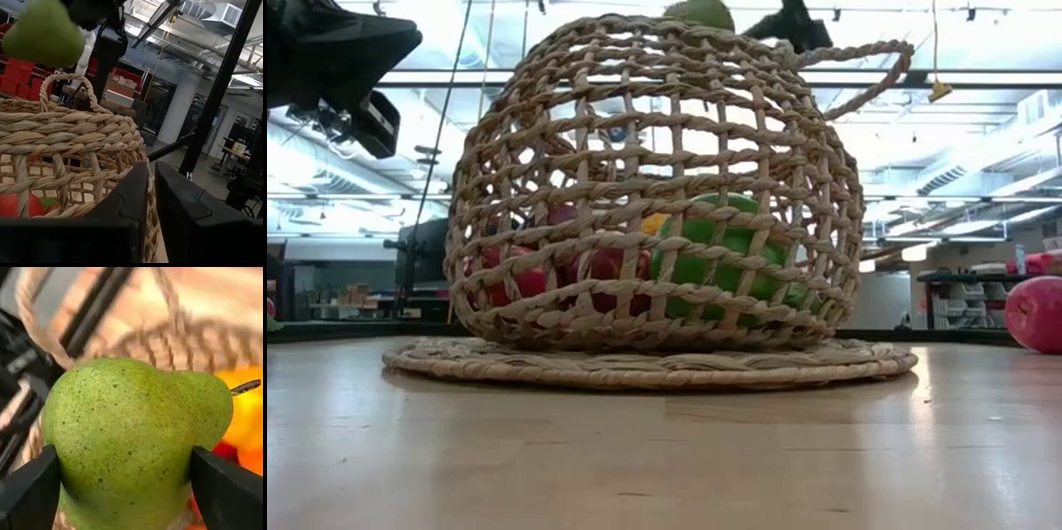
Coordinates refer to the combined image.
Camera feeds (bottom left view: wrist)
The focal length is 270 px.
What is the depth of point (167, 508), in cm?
10.4
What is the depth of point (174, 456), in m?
0.097
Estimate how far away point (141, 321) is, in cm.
54.4
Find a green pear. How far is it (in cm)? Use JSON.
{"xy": [130, 442], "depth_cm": 9.4}
